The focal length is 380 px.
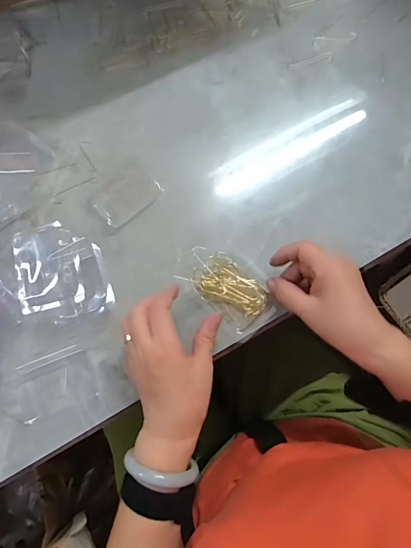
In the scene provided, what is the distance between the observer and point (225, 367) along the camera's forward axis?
0.624m

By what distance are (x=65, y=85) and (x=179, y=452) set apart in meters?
0.484

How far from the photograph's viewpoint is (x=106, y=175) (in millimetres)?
472

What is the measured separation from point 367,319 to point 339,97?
0.312m

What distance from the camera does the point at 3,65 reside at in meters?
0.518

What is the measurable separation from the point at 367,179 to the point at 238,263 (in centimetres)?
20.0

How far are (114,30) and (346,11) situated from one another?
1.098 feet

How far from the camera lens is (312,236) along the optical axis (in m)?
0.436

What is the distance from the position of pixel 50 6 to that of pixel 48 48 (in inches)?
2.99

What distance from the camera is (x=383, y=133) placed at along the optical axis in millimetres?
480

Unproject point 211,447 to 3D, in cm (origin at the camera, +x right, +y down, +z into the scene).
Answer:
(1.0, 27.6, 59.8)

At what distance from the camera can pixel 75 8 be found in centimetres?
55.1

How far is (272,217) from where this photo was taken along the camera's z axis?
446 millimetres

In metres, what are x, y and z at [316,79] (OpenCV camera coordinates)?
(0.149, -0.261, 0.506)

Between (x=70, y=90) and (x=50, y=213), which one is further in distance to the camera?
(x=70, y=90)

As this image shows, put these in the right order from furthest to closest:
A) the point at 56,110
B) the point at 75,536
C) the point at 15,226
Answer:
the point at 75,536
the point at 56,110
the point at 15,226

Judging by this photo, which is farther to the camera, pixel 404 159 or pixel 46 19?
pixel 46 19

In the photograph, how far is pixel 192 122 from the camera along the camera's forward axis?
1.604ft

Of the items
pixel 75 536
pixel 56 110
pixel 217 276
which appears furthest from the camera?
pixel 75 536

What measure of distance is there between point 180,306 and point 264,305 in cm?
9.2

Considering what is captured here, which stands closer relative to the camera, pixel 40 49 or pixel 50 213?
pixel 50 213

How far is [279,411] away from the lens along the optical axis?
55.1 cm

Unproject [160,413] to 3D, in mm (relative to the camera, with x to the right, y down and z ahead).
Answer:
(-39, 122, 330)
